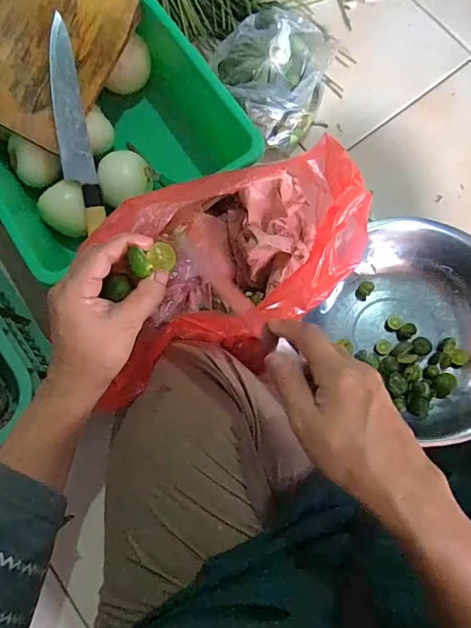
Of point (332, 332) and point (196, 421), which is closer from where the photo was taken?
point (196, 421)

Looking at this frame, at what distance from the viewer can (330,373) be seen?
0.282 m

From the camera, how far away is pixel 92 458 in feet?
1.790

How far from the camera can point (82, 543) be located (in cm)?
53.5

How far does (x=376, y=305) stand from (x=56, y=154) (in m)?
0.456

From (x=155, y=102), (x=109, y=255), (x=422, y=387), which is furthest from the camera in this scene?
(x=155, y=102)

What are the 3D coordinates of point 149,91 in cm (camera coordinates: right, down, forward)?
(-12.7, -33.1, 63.7)

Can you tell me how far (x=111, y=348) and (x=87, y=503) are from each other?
32.0 centimetres

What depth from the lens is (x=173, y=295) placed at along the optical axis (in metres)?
0.440

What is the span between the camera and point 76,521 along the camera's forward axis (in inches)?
20.98

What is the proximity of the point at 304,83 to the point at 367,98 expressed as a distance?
132 mm

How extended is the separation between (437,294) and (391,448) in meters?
0.354

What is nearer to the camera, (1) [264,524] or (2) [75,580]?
(1) [264,524]

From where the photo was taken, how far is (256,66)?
571 millimetres

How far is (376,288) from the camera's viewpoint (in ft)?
1.888

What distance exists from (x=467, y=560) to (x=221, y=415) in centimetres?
22.8

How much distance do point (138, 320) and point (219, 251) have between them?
0.634ft

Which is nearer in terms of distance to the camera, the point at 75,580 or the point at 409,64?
the point at 75,580

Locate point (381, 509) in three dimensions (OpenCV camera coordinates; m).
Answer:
(0.086, 0.115, 0.252)

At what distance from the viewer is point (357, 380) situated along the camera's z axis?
10.94 inches

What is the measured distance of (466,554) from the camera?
25.2cm

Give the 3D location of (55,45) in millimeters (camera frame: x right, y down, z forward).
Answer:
(-215, -322, 513)

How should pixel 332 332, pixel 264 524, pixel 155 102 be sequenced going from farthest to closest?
pixel 155 102, pixel 332 332, pixel 264 524
